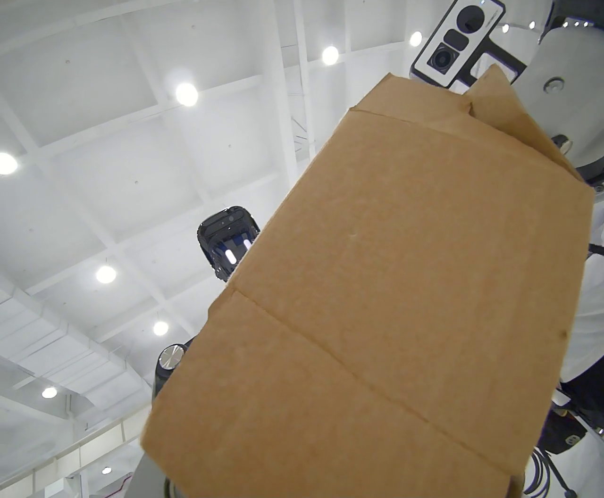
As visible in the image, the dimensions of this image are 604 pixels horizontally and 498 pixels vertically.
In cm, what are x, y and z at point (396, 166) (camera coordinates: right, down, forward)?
(3.3, -2.3, 6.6)

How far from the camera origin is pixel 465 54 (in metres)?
0.14

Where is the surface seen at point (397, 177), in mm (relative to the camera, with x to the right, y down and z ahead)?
(32, -19, 65)

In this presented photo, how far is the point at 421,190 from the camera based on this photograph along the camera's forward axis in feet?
0.20

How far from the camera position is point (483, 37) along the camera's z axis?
130 millimetres

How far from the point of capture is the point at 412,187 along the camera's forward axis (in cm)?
6.3

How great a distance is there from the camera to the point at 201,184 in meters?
3.84

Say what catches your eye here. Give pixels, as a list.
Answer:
- carton [378, 306]

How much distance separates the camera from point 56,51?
89.92 inches

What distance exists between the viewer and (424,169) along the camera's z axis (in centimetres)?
6.4

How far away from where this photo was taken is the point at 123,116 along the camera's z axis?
2.90 m
